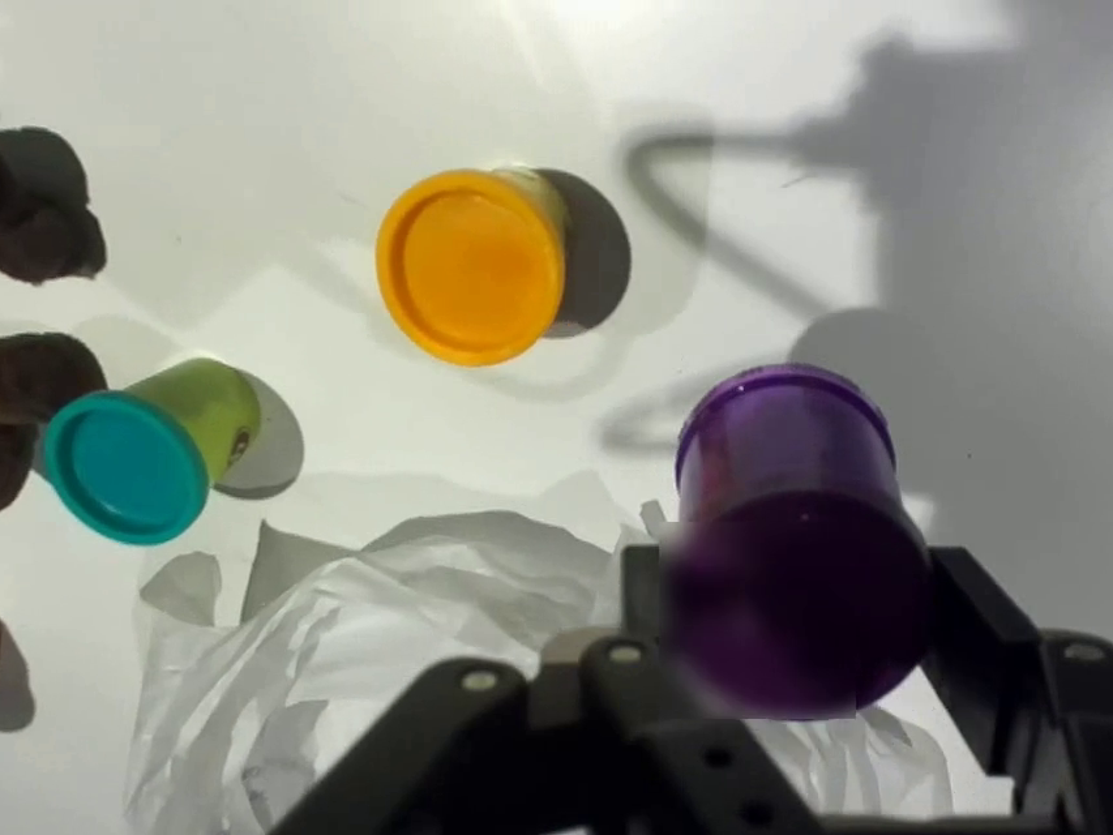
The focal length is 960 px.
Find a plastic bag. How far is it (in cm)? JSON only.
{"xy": [269, 689], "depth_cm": 34.5}
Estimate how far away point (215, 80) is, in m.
0.294
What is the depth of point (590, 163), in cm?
29.0
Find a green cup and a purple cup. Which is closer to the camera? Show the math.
Green cup: at (146, 441), depth ~ 29.7 cm
Purple cup: at (796, 569), depth ~ 14.6 cm
Compare the depths: 14.6 < 29.7
Closer to the camera: purple cup
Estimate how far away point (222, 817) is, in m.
0.375
